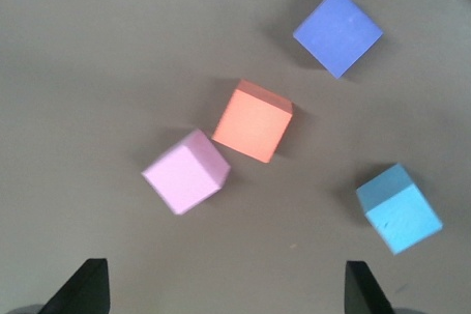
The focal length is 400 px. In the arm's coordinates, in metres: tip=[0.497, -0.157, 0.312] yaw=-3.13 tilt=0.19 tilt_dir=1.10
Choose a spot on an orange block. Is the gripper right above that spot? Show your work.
Orange block: pixel (254, 121)
Where the gripper would land: (263, 128)
Error right in the picture ≈ -0.010 m
Error up in the picture ≈ 0.007 m
Picture right, in the arm's axes = (cos(yaw), sin(yaw)) = (cos(-3.13), sin(-3.13)) = (-1.000, -0.012)
Picture up, in the arm's axes = (-sin(yaw), cos(yaw)) = (0.012, -1.000)
Move = error right * picture right + error up * picture up = -0.010 * (-1.000, -0.012) + 0.007 * (0.012, -1.000) = (0.010, -0.007) m
New position = tip + move = (0.497, -0.157) + (0.010, -0.007) = (0.507, -0.164) m
Distance to move = sqrt(0.010^2 + (-0.007)^2) = 0.012 m
Lined up (within 0.02 m)? 0.012 < 0.02, so yes
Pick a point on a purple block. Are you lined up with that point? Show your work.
Purple block: pixel (189, 172)
Where the gripper would land: (263, 128)
Error right in the picture ≈ -0.080 m
Error up in the picture ≈ -0.049 m
Picture right, in the arm's axes = (cos(yaw), sin(yaw)) = (cos(-3.13), sin(-3.13)) = (-1.000, -0.012)
Picture up, in the arm's axes = (-sin(yaw), cos(yaw)) = (0.012, -1.000)
Move = error right * picture right + error up * picture up = -0.080 * (-1.000, -0.012) + (-0.049) * (0.012, -1.000) = (0.079, 0.050) m
New position = tip + move = (0.497, -0.157) + (0.079, 0.050) = (0.576, -0.107) m
Distance to move = sqrt(0.079^2 + 0.050^2) = 0.093 m
Lined up (within 0.02 m)? 0.093 >= 0.02, so no
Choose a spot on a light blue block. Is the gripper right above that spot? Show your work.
Light blue block: pixel (396, 208)
Where the gripper would land: (263, 128)
Error right in the picture ≈ 0.139 m
Error up in the picture ≈ -0.086 m
Picture right, in the arm's axes = (cos(yaw), sin(yaw)) = (cos(-3.13), sin(-3.13)) = (-1.000, -0.012)
Picture up, in the arm's axes = (-sin(yaw), cos(yaw)) = (0.012, -1.000)
Move = error right * picture right + error up * picture up = 0.139 * (-1.000, -0.012) + (-0.086) * (0.012, -1.000) = (-0.140, 0.084) m
New position = tip + move = (0.497, -0.157) + (-0.140, 0.084) = (0.357, -0.073) m
Distance to move = sqrt((-0.140)^2 + 0.084^2) = 0.163 m
Lined up (within 0.02 m)? 0.163 >= 0.02, so no
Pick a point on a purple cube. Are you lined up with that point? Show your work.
Purple cube: pixel (336, 33)
Where the gripper would land: (263, 128)
Error right in the picture ≈ 0.070 m
Error up in the picture ≈ 0.093 m
Picture right, in the arm's axes = (cos(yaw), sin(yaw)) = (cos(-3.13), sin(-3.13)) = (-1.000, -0.012)
Picture up, in the arm's axes = (-sin(yaw), cos(yaw)) = (0.012, -1.000)
Move = error right * picture right + error up * picture up = 0.070 * (-1.000, -0.012) + 0.093 * (0.012, -1.000) = (-0.069, -0.094) m
New position = tip + move = (0.497, -0.157) + (-0.069, -0.094) = (0.428, -0.251) m
Distance to move = sqrt((-0.069)^2 + (-0.094)^2) = 0.117 m
Lined up (within 0.02 m)? 0.117 >= 0.02, so no
